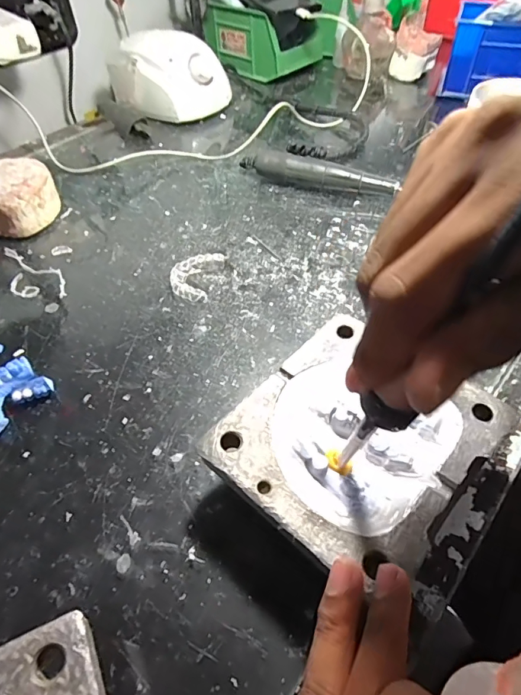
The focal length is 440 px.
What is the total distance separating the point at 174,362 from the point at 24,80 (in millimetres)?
500

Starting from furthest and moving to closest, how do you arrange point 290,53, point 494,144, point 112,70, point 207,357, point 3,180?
point 290,53 > point 112,70 > point 3,180 > point 207,357 > point 494,144

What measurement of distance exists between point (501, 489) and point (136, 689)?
21.1cm

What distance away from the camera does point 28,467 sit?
0.869 feet

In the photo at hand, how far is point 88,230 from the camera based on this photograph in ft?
1.40

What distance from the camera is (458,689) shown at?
115mm

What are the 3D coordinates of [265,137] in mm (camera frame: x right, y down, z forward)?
(6, -261, 547)

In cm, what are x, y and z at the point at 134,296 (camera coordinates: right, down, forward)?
(-10.3, -4.2, 36.0)

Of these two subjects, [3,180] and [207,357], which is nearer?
[207,357]

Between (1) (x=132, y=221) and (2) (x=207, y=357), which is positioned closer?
(2) (x=207, y=357)

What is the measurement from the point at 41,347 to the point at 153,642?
0.22m

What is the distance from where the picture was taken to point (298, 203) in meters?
0.44

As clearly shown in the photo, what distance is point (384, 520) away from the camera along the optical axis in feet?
0.65

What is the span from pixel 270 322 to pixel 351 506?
6.55 inches

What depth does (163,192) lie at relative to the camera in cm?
46.5

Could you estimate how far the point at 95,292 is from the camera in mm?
364

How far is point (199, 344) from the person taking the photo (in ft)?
1.06

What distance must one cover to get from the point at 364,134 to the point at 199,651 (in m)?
0.52

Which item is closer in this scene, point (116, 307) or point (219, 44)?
point (116, 307)

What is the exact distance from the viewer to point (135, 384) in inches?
11.93

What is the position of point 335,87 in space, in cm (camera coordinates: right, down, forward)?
(11.2, -38.7, 65.5)

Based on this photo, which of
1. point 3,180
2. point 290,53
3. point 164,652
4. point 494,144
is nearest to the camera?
point 494,144

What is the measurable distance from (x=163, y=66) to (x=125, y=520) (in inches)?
20.92
